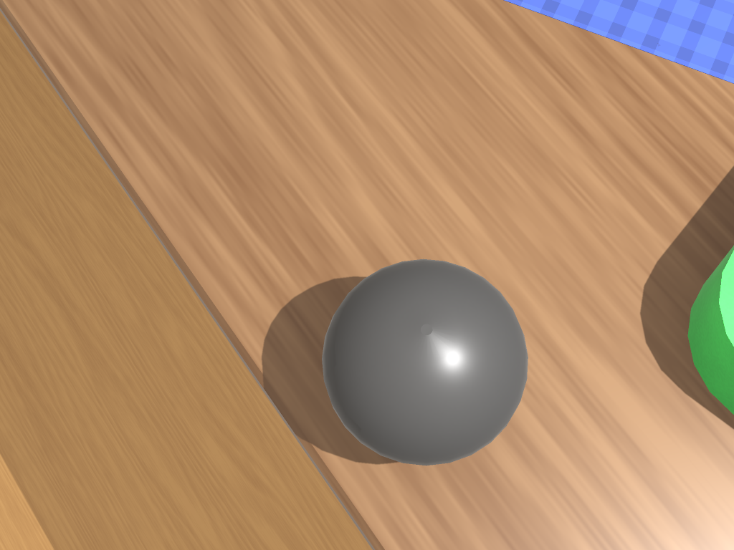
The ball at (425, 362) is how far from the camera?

20.1 cm

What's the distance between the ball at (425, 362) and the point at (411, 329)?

0.8 cm

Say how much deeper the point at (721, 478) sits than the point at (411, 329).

3.4 cm

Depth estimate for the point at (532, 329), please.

25.4 cm

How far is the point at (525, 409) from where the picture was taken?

24.6 cm

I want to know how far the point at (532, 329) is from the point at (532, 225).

3.2 cm

